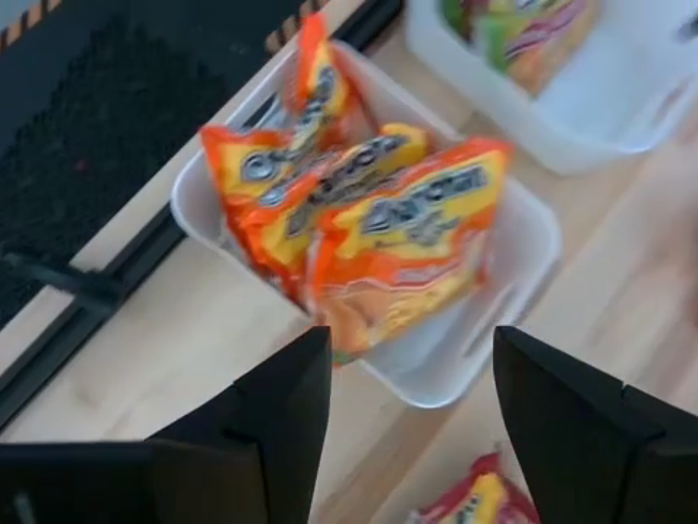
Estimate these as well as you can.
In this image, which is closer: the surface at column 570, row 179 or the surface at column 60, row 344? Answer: That's the surface at column 60, row 344.
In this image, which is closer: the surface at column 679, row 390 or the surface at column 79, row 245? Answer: That's the surface at column 679, row 390.
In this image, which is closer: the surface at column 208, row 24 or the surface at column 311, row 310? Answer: That's the surface at column 311, row 310.
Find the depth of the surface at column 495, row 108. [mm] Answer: It's 341 millimetres away.
